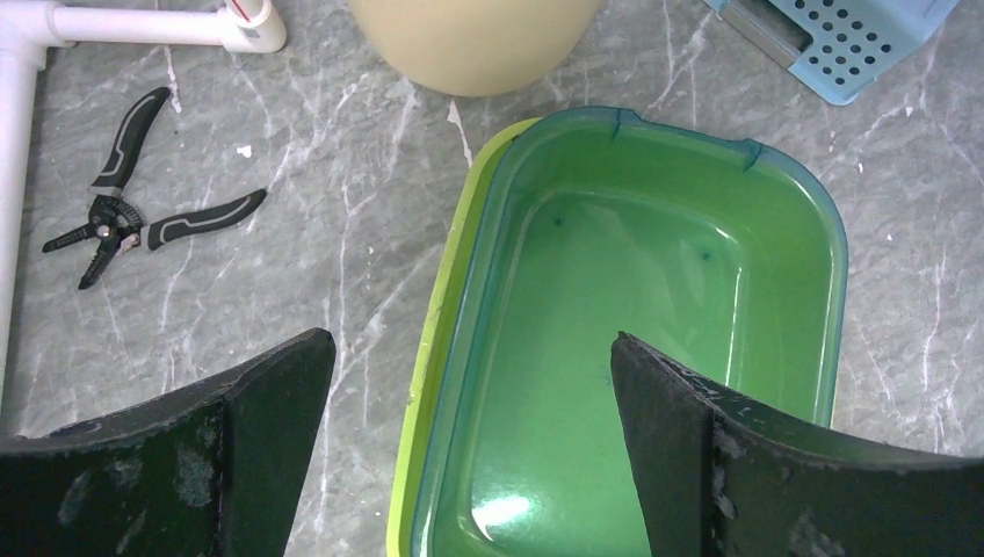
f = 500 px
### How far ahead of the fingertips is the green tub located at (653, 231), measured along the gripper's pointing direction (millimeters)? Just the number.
220

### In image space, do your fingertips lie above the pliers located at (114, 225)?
no

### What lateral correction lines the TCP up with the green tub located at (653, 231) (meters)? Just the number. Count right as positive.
+0.141

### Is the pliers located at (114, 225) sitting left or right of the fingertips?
left

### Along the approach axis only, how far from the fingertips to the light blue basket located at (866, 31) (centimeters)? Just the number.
30.0

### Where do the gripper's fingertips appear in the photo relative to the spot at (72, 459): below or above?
above

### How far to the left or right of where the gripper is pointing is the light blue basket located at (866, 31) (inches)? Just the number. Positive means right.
+11.2

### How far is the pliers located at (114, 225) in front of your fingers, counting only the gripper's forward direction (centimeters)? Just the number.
20.3

